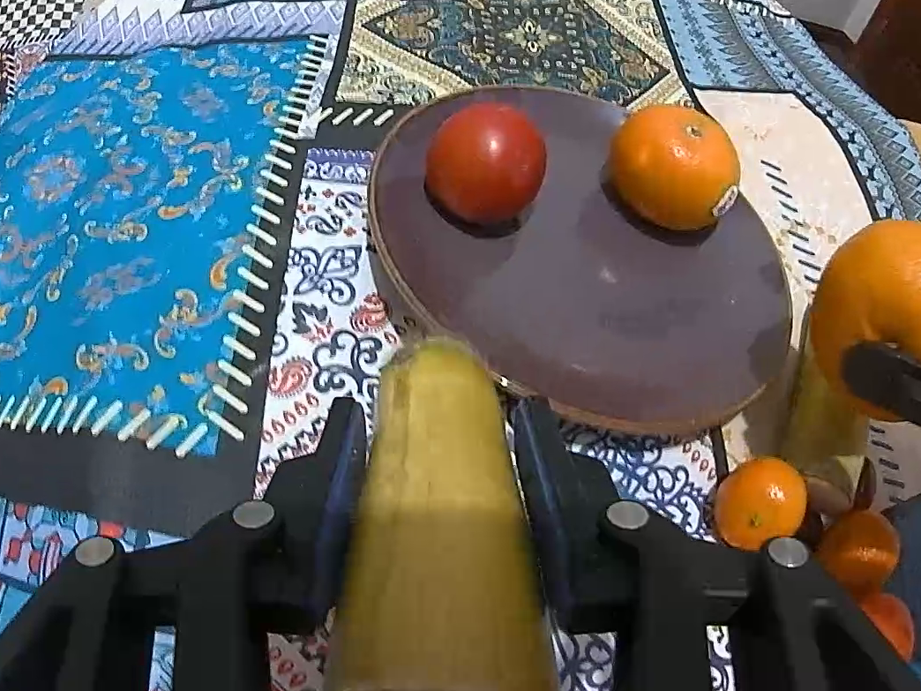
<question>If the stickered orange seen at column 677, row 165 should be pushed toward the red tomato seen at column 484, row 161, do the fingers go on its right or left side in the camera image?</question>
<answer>Right.</answer>
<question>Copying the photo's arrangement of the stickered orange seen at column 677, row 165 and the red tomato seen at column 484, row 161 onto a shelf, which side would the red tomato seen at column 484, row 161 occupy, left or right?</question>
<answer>Left.</answer>
